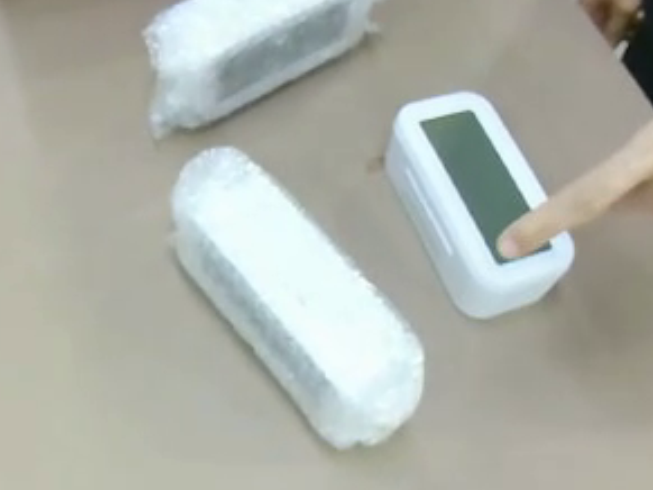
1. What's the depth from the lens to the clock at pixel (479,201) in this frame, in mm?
Approximately 485 millimetres.
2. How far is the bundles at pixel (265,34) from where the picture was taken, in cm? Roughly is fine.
The camera is 50 centimetres from the bundles at pixel (265,34).
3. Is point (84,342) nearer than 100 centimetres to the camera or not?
Yes.
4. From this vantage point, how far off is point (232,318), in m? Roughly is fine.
The depth is 0.44 metres.
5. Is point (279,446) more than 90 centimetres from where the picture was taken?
No.
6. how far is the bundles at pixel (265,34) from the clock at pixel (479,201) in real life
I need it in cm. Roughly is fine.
The distance is about 17 centimetres.
